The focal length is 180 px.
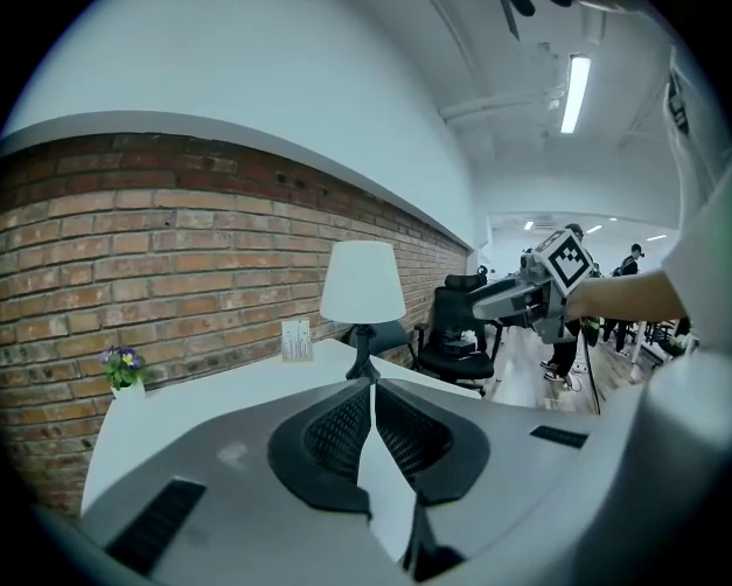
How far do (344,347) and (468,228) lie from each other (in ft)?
8.096

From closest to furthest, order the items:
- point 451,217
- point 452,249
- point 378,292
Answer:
1. point 378,292
2. point 451,217
3. point 452,249

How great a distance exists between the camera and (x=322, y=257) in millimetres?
692

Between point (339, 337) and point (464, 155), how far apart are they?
3014 mm

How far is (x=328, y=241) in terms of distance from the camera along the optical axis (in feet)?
2.307

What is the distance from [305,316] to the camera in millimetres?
653

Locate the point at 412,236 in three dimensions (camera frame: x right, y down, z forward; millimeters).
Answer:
(344, -420, 1243)

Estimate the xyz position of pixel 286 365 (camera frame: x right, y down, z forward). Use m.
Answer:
(-0.253, 0.232, 0.510)

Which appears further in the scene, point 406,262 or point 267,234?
point 406,262

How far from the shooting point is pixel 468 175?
2221mm

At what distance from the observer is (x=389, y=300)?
14.57 inches

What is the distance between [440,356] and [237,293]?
120.5cm

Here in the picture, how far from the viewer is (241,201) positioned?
43.6cm

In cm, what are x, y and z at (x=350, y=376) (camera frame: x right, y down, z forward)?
(-4.1, 22.7, 45.0)

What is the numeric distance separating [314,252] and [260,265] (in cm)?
21.3

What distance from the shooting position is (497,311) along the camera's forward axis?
0.217 metres

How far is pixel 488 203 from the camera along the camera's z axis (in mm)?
2488

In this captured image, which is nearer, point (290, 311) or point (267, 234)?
point (267, 234)

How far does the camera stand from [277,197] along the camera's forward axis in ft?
1.708

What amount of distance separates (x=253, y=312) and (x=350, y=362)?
1.153 ft

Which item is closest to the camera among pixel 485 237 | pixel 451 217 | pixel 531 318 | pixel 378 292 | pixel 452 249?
pixel 531 318

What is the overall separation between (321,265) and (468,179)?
2825mm
